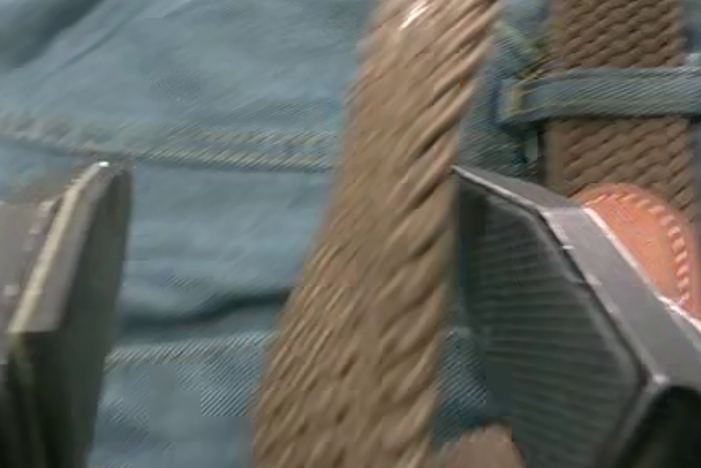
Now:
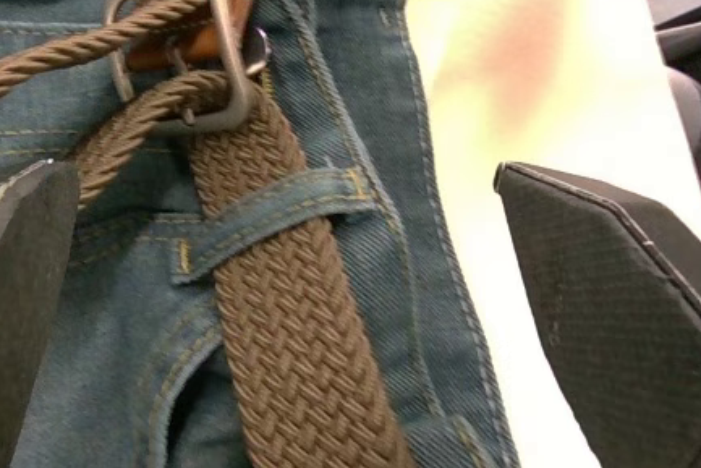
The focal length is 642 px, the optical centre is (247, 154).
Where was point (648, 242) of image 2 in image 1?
on the gripper
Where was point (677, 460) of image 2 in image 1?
on the gripper
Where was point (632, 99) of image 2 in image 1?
out of view
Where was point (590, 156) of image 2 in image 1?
out of view
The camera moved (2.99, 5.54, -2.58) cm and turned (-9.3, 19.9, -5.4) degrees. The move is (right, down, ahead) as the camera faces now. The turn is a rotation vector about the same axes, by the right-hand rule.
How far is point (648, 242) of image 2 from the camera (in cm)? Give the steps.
Match in image 1: it moves with the camera, so can't triangulate
Depth ≈ 6.8 cm
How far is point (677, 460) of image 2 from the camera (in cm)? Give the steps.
Match in image 1: it moves with the camera, so can't triangulate
Depth ≈ 6.3 cm
